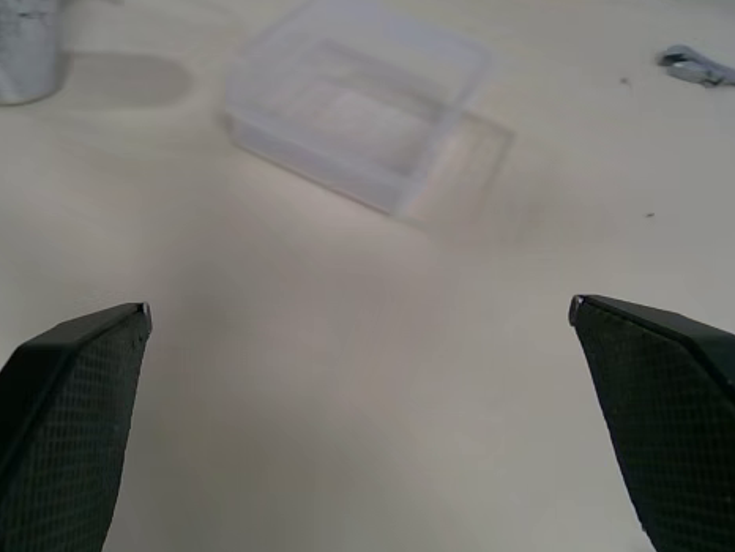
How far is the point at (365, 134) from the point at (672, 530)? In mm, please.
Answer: Around 268 mm.
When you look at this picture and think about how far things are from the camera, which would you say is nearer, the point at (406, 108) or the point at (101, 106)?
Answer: The point at (101, 106).
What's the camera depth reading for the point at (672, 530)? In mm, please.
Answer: Around 79 mm.
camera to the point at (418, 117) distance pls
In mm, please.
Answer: Around 346 mm.
